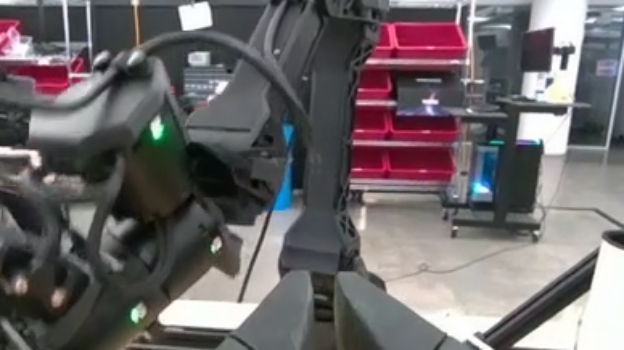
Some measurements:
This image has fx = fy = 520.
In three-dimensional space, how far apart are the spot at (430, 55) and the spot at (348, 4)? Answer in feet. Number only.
12
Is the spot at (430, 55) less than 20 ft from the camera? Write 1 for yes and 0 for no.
1
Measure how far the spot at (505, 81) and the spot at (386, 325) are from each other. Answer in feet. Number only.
15
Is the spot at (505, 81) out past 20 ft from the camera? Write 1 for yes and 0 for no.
0
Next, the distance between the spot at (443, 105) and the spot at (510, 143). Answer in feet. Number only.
2
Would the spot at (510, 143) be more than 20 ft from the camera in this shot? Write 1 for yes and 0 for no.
0
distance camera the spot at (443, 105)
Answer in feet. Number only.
13
